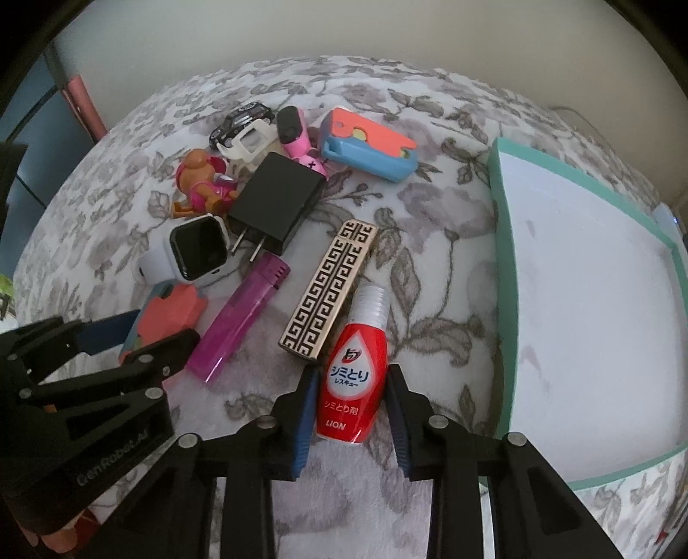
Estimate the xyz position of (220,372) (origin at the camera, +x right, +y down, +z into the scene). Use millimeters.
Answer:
(-70, 38, 130)

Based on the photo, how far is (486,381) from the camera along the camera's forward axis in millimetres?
120

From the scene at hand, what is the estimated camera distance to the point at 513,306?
108 millimetres

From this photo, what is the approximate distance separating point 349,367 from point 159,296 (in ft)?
0.388

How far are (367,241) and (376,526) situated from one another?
14.8 cm

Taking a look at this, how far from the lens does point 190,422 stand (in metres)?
0.119

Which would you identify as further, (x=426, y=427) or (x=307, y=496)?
(x=307, y=496)

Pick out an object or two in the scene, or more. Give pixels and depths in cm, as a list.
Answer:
- red stain-remover bottle [350, 377]: 10.7 cm
- turquoise-rimmed white tray [500, 301]: 12.9 cm

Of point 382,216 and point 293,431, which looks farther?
point 382,216

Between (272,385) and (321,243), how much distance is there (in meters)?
0.087

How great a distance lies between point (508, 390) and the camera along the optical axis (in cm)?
9.3

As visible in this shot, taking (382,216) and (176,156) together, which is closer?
(382,216)

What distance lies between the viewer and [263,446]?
0.221 feet

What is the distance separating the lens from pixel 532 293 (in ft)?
0.436

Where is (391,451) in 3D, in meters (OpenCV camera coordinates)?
(0.020, 0.071, 0.111)

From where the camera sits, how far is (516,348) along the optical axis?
9.5 cm

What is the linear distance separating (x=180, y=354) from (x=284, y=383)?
0.188 feet

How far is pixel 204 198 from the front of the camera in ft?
0.468
